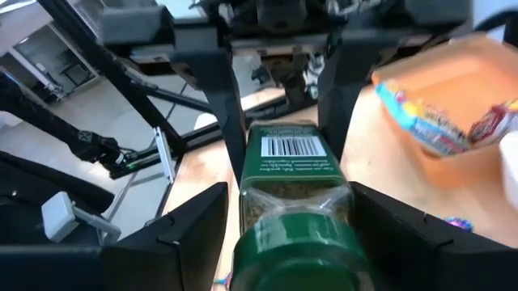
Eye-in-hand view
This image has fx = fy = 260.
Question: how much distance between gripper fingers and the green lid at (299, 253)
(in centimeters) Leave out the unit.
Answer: 4.6

